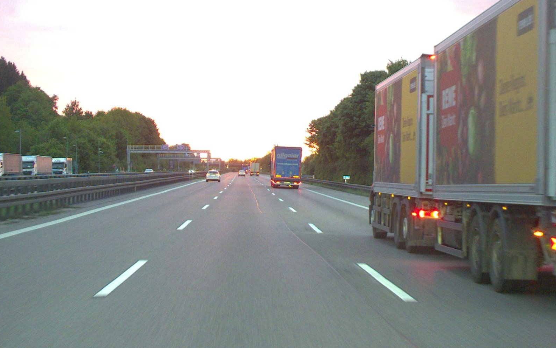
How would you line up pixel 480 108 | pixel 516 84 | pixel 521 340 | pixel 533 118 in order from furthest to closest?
pixel 480 108 → pixel 516 84 → pixel 533 118 → pixel 521 340

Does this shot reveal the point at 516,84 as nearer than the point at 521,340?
No

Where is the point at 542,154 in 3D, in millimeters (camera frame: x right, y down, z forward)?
(2961, -223, 13421)

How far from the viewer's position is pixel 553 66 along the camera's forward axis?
12.8 metres

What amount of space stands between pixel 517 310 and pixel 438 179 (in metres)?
6.62

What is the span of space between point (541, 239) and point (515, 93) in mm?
1942

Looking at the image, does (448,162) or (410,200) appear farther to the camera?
(410,200)

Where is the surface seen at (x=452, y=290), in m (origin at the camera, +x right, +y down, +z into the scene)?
(2.45, 1.62, 16.87)

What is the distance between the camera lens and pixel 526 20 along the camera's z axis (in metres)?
14.2

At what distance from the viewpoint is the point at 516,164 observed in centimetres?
1476

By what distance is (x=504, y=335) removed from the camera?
472 inches

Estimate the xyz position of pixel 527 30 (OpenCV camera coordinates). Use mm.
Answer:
(2968, -1691, 14260)

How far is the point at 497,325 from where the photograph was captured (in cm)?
1290

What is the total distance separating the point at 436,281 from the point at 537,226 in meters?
4.43

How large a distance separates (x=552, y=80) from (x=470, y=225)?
19.6ft

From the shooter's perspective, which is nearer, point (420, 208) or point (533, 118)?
point (533, 118)

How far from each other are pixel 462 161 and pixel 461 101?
917mm

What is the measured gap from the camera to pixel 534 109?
13857 millimetres

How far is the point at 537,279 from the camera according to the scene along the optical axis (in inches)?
551

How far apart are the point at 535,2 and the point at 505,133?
6.78ft

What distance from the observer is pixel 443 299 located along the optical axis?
611 inches

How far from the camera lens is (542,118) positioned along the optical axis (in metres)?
13.4

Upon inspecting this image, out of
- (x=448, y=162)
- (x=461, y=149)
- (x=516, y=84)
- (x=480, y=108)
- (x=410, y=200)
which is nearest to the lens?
(x=516, y=84)
